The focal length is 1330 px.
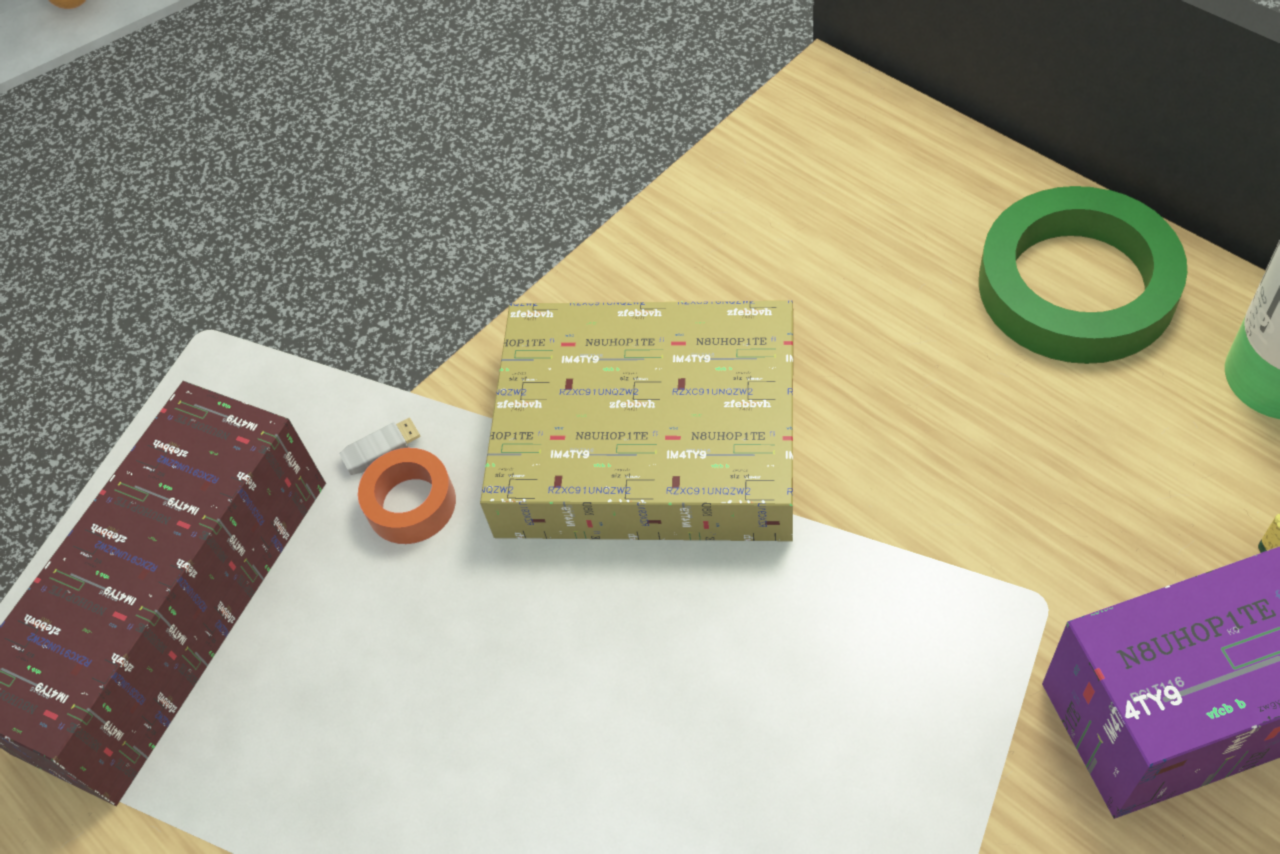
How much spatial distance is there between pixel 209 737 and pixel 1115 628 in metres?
0.442

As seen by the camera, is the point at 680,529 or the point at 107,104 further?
the point at 107,104

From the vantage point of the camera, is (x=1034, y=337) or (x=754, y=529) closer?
(x=754, y=529)

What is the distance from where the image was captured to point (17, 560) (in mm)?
1572

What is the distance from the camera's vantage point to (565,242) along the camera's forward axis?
5.768 ft

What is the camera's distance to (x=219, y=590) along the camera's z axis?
68.5 centimetres

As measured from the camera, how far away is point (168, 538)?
662 mm

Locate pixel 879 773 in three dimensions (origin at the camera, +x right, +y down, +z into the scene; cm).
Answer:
(11.4, 16.5, 63.2)

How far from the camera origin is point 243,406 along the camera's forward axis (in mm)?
702

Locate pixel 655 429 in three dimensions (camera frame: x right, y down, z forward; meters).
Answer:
(0.008, 0.001, 0.703)

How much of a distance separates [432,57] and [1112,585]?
155.2cm

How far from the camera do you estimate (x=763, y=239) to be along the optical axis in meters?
0.819

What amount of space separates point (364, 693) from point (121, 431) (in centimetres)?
111.0

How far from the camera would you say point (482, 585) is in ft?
2.322

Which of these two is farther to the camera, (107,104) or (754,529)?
(107,104)

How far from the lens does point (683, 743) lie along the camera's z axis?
650 mm

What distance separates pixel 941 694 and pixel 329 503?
0.346 metres
